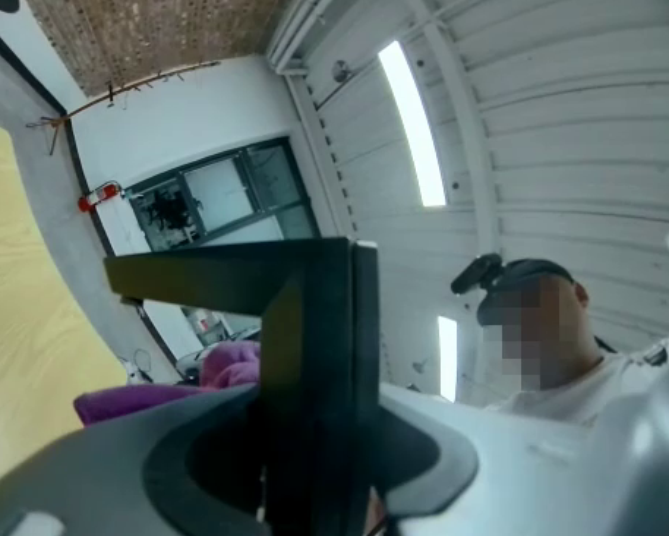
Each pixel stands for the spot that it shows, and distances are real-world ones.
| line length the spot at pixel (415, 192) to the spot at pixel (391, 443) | 2.2 metres. |
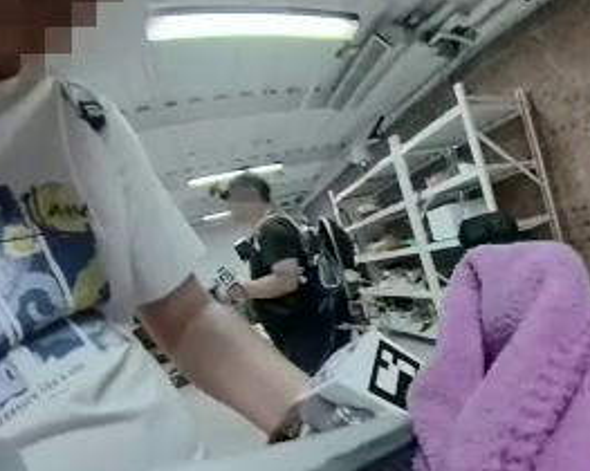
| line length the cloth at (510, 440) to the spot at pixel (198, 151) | 4.7 metres. |
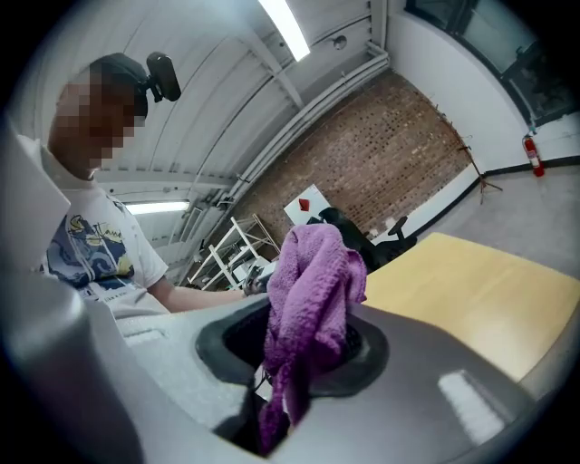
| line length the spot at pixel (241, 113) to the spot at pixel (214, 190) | 1.6 metres. |
